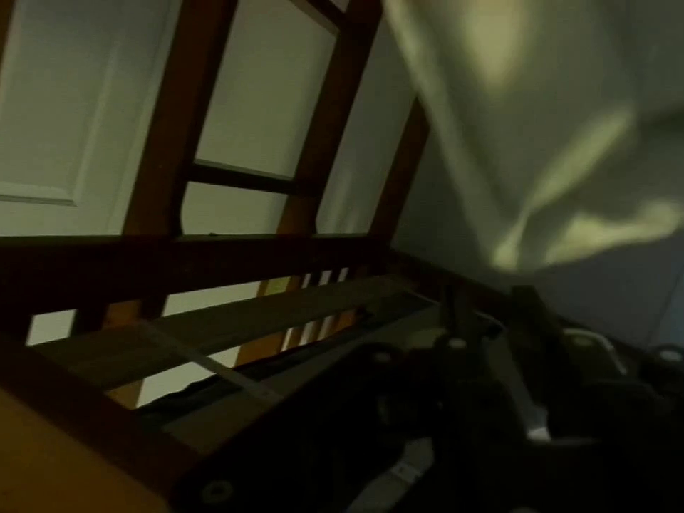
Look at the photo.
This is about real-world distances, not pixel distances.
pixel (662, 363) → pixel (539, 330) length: 3.0 centimeters
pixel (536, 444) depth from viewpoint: 8.4 centimeters
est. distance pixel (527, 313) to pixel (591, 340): 2.1 centimeters
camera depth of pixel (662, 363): 11.1 centimeters
